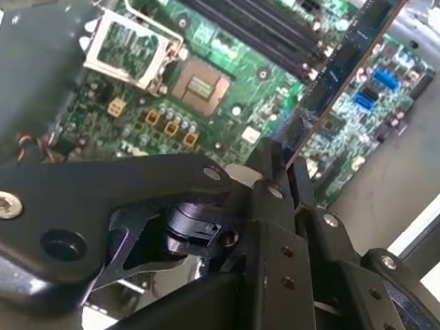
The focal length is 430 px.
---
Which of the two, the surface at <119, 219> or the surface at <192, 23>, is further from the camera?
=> The surface at <192, 23>
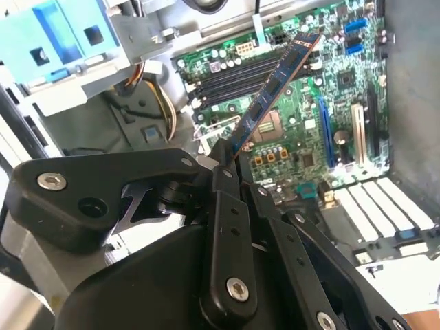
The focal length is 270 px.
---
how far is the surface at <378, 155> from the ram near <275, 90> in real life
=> 0.303 m
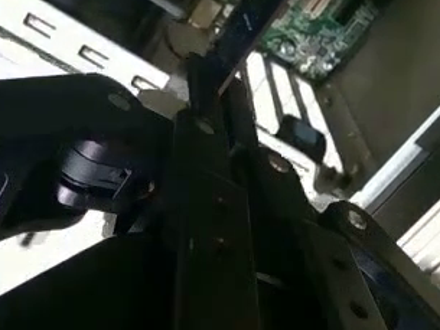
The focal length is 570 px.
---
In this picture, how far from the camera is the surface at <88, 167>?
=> 0.104 m
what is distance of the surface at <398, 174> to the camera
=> 0.240 m
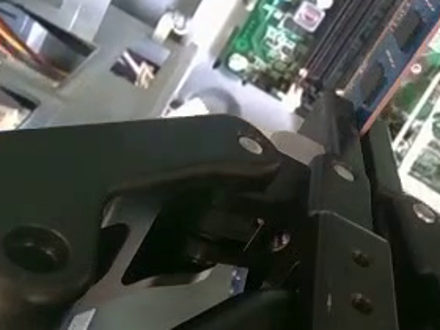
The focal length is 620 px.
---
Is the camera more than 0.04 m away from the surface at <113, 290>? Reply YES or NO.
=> YES
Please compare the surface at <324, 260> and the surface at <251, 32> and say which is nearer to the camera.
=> The surface at <324, 260>
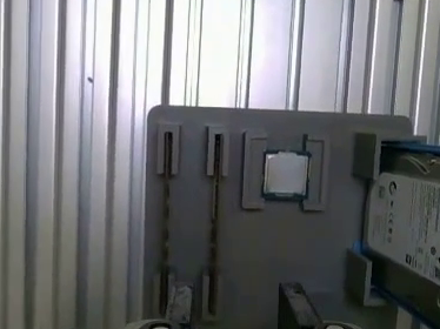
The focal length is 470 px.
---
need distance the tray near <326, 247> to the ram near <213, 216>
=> 0.094 m
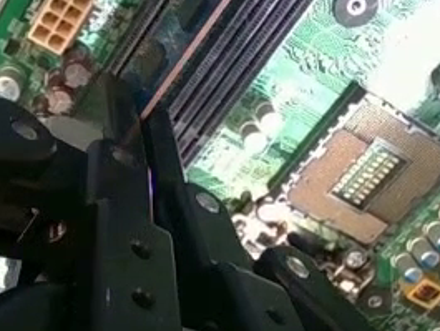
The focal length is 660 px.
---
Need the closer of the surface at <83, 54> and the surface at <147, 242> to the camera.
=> The surface at <147, 242>
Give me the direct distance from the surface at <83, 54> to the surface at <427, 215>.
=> 0.122 m
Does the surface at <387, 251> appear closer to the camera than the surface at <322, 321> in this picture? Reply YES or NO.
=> NO
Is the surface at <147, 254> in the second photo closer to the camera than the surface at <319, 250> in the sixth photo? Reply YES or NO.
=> YES
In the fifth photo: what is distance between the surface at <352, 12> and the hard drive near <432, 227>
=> 0.179 m
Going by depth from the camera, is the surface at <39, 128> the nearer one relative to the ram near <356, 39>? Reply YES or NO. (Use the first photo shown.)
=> NO
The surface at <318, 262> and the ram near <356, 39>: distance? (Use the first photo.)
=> 0.081 m
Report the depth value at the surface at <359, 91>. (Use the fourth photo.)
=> 0.158 m
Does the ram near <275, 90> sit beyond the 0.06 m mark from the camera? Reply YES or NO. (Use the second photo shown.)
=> YES
